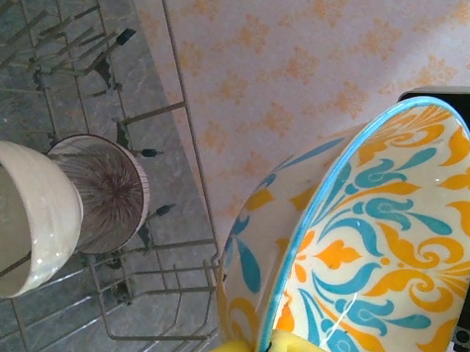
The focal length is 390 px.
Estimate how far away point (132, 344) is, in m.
0.49
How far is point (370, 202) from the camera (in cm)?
16.0
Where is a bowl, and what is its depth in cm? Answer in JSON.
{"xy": [13, 205], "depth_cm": 30.6}
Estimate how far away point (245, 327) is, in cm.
8.5
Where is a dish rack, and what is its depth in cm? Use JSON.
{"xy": [63, 34], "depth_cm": 47.1}
